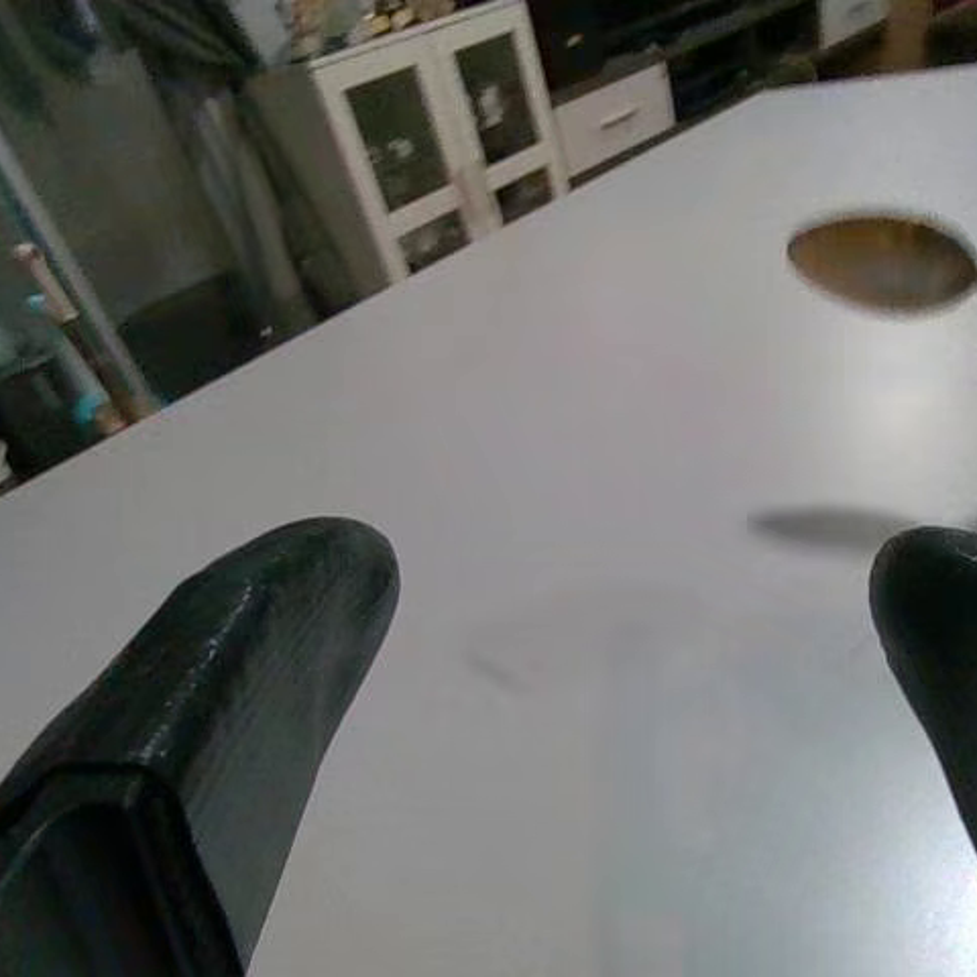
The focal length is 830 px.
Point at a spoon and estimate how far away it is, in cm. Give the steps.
Location: (888, 263)
Opposite edges: (908, 310), (921, 221)
Size in pixels = √((921 − 908)² + (310 − 221)²) = 90 px
Actual size ≈ 2.9 cm
Depth = focal length × actual size / size in pixels = 830 × 2.9 / 90 = 26.7 cm
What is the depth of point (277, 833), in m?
0.075
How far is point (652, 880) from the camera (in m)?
0.204
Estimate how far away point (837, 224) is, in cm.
28.2
